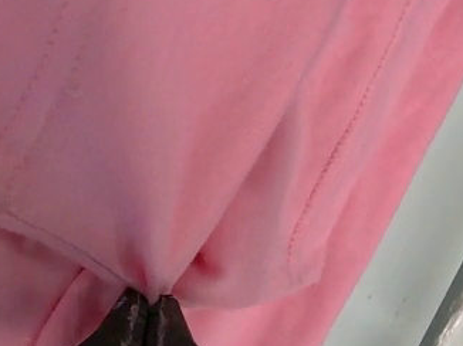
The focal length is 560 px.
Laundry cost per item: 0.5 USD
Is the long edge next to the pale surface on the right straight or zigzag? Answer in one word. Straight
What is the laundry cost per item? 0.5 USD
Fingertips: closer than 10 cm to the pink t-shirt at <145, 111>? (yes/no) yes
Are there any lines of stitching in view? Yes, lines of stitching can be seen.
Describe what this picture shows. A close-up of pink fabric with stitched seams, bunched up at the tips of a black gripper, with a pale surface on the right.
